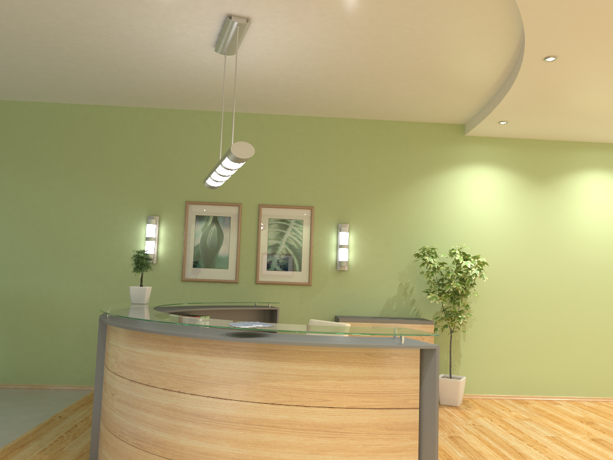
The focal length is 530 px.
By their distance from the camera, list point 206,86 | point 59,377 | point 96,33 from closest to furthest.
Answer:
point 96,33, point 206,86, point 59,377

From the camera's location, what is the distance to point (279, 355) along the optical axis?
9.57 ft

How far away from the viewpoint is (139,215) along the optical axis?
6.59 metres

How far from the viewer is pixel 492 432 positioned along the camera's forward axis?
16.8 feet

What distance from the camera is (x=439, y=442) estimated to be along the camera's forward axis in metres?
4.76

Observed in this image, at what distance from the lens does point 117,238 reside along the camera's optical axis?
258 inches

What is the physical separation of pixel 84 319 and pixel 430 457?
490cm

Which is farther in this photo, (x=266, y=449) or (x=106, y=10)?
(x=106, y=10)

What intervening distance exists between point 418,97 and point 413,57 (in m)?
1.11

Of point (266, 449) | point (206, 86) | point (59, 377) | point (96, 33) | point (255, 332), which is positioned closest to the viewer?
point (266, 449)

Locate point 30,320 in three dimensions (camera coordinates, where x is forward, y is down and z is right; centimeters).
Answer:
(640, 109, -332)

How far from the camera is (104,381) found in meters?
3.88

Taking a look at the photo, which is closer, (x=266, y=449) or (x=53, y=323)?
(x=266, y=449)

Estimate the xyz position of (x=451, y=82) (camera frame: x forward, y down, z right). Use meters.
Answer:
(5.52, -1.53, 1.50)

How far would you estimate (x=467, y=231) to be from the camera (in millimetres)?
6823

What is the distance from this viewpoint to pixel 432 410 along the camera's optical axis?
114 inches

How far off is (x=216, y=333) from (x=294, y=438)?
731 mm

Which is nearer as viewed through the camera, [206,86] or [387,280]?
[206,86]

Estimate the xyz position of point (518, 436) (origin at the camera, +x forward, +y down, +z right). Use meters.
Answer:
(5.04, 1.96, 2.01)

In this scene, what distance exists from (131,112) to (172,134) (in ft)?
1.91

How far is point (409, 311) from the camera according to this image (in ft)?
21.9

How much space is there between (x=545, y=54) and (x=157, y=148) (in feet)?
14.8

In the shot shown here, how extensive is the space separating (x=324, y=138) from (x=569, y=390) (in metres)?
4.46
